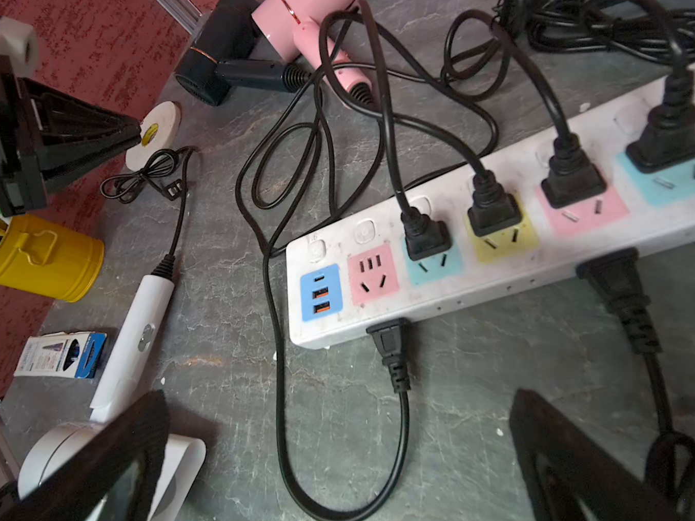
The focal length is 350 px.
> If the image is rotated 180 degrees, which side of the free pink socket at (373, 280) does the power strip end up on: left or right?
left
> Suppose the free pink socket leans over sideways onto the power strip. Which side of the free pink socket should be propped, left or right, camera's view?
right
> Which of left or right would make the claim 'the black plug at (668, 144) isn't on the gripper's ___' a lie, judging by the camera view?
right
